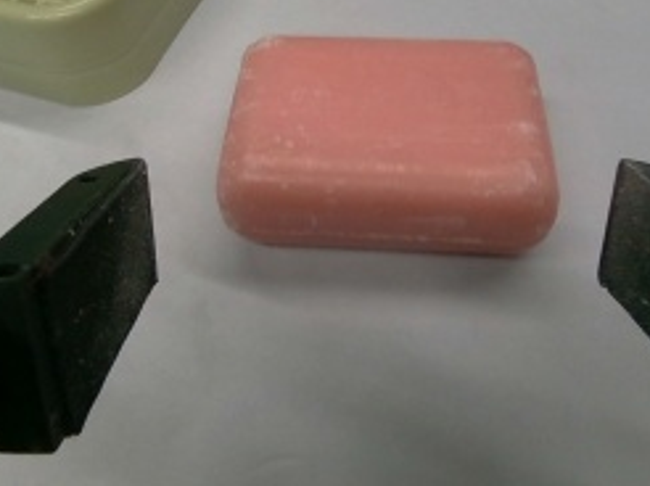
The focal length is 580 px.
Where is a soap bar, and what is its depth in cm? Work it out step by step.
Position in the image: (384, 141)
Opposite edges: (224, 138), (552, 150)
Apparent size = √((552 - 224)² + (150 - 138)²) = 328 px
Physical size ≈ 7.4 cm
Depth = focal length · physical size / apparent size = 580 · 7.4 / 328 = 13.1 cm
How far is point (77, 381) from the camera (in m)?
0.07
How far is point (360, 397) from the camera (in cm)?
12.7
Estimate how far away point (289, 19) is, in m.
0.20
